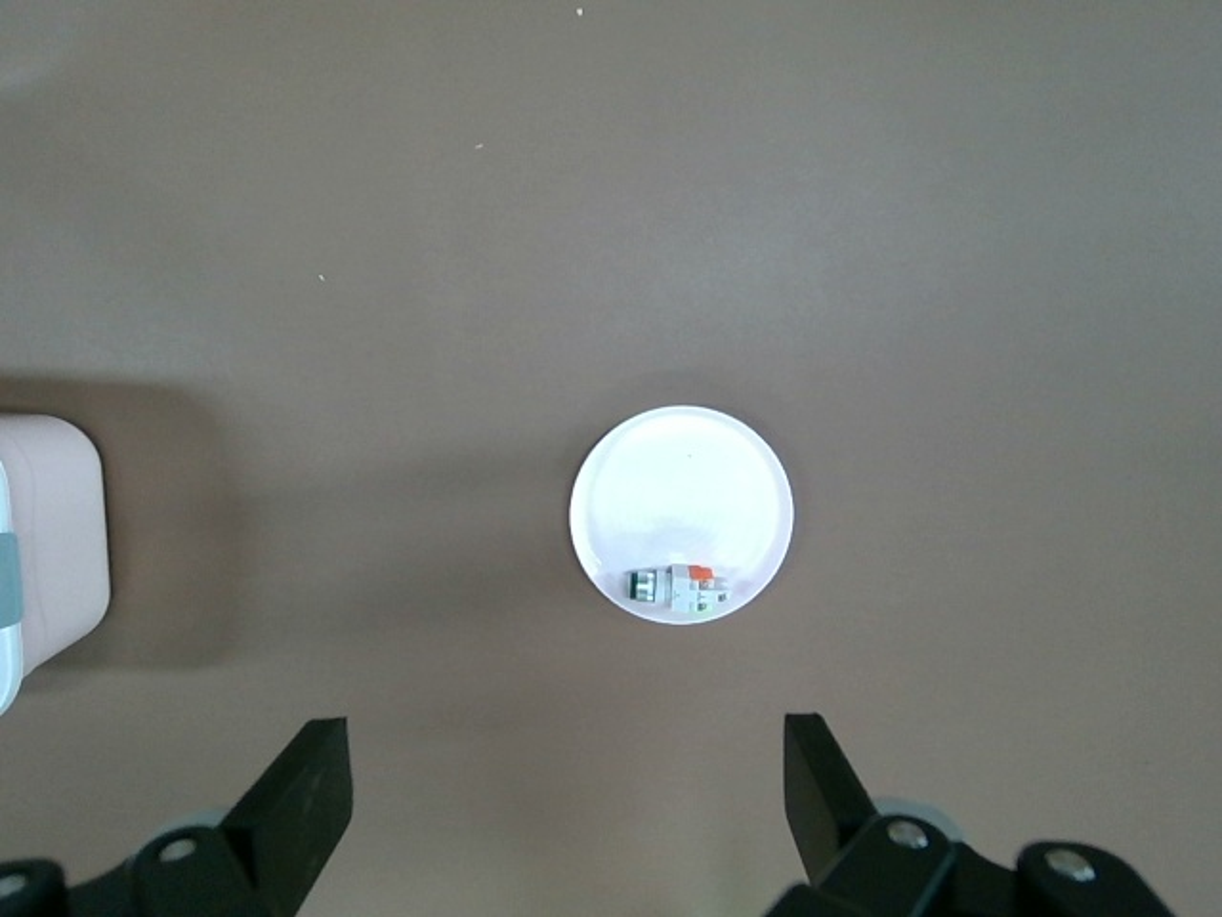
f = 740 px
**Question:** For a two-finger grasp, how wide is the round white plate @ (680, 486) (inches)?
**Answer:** 7.2 inches

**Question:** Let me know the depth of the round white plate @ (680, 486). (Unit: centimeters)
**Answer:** 62.2 centimeters

